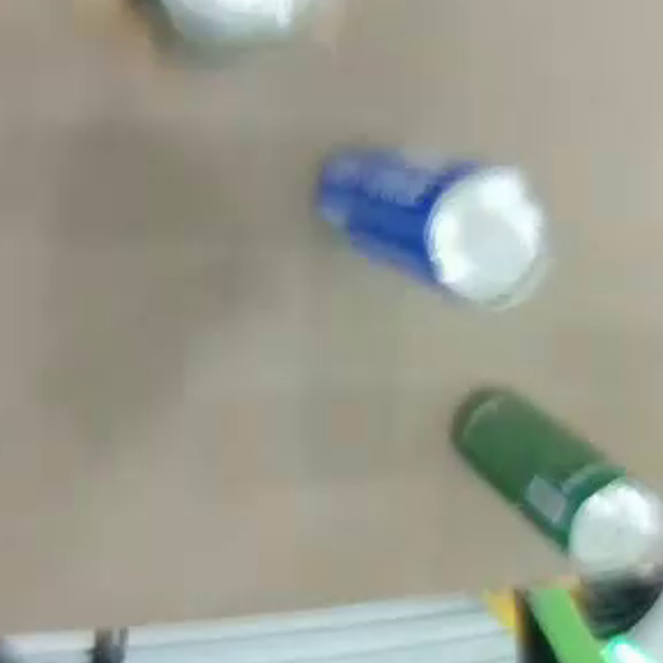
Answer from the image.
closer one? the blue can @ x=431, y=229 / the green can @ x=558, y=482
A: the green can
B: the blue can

B

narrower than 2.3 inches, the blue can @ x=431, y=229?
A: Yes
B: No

A

